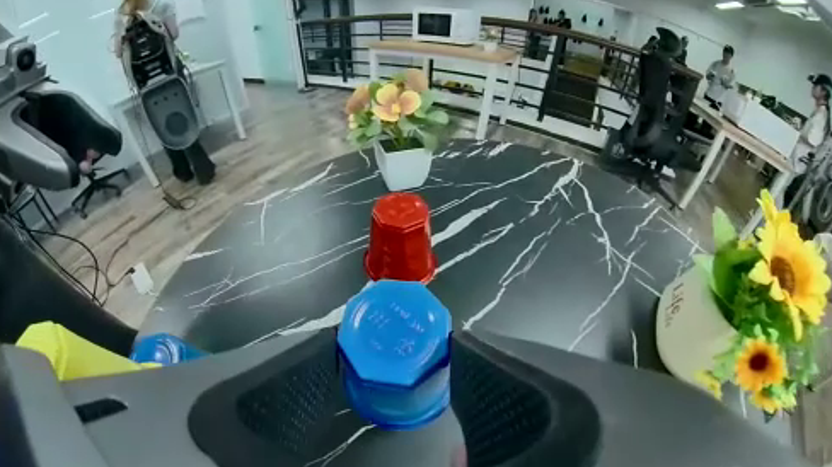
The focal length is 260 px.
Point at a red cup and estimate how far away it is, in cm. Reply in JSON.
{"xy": [401, 239], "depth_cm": 21.8}
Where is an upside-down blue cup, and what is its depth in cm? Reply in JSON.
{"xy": [394, 351], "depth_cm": 10.4}
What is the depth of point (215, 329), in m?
0.210
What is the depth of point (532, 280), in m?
0.252
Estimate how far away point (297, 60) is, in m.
3.384
